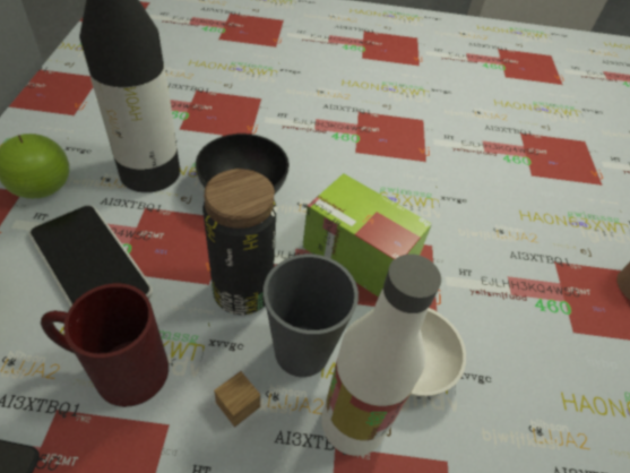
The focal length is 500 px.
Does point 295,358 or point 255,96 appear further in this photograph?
point 255,96

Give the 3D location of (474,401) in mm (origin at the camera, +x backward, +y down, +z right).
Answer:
(-481, 158, 153)

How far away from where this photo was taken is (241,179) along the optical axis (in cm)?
43.0

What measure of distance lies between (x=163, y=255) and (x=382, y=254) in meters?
0.244

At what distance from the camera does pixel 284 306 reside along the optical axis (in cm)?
47.5

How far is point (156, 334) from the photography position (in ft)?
1.363

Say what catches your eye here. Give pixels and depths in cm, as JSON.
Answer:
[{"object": "phone", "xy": [85, 254], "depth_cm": 54.0}, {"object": "cup", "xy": [308, 307], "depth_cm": 48.9}, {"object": "jar", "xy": [240, 238], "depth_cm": 41.8}, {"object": "bottle", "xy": [380, 359], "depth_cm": 32.1}]

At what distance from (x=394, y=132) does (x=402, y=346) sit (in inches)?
18.93

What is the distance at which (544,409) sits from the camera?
48.3 centimetres

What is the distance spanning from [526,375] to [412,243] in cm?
17.4

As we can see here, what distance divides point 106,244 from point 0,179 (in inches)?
5.53

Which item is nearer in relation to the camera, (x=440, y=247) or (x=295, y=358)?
(x=295, y=358)

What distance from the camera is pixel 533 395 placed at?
491 millimetres

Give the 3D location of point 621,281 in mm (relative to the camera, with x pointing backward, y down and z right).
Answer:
(-582, 52, 355)

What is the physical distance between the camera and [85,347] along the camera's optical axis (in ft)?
1.407

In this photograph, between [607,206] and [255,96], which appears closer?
[607,206]

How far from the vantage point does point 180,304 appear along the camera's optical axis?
1.706ft

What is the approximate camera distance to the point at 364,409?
1.181ft
